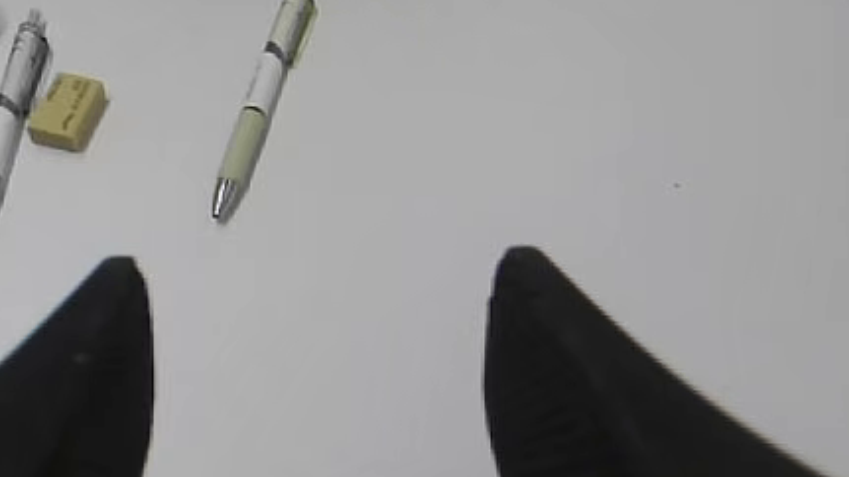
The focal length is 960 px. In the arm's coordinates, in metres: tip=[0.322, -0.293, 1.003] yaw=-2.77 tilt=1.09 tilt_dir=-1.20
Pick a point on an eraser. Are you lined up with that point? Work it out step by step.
Eraser: pixel (65, 119)
Going straight down, the gripper lands: below the image
Error right in the image ≈ -0.101 m
Error up in the image ≈ 0.200 m
Image right, in the arm's axes = (cos(yaw), sin(yaw)) = (cos(-2.77), sin(-2.77)) = (-0.932, -0.363)
Image up, in the arm's axes = (-sin(yaw), cos(yaw)) = (0.363, -0.932)
Move = error right · image right + error up · image up = -0.101 · (-0.932, -0.363) + 0.200 · (0.363, -0.932) = (0.167, -0.150) m
Target = tip + move = (0.322, -0.293) + (0.167, -0.150) = (0.489, -0.443) m
Distance to move = √(0.167² + (-0.150)²) = 0.224 m
Lined up (within 0.02 m)? 0.224 ≥ 0.02, so no
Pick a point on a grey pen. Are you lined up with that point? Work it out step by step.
Grey pen: pixel (26, 64)
Going straight down, the gripper lands: below the image
Error right in the image ≈ -0.124 m
Error up in the image ≈ 0.233 m
Image right, in the arm's axes = (cos(yaw), sin(yaw)) = (cos(-2.77), sin(-2.77)) = (-0.932, -0.363)
Image up, in the arm's axes = (-sin(yaw), cos(yaw)) = (0.363, -0.932)
Move = error right · image right + error up · image up = -0.124 · (-0.932, -0.363) + 0.233 · (0.363, -0.932) = (0.200, -0.172) m
Target = tip + move = (0.322, -0.293) + (0.200, -0.172) = (0.522, -0.465) m
Distance to move = √(0.200² + (-0.172)²) = 0.264 m
Lined up (within 0.02 m)? 0.264 ≥ 0.02, so no
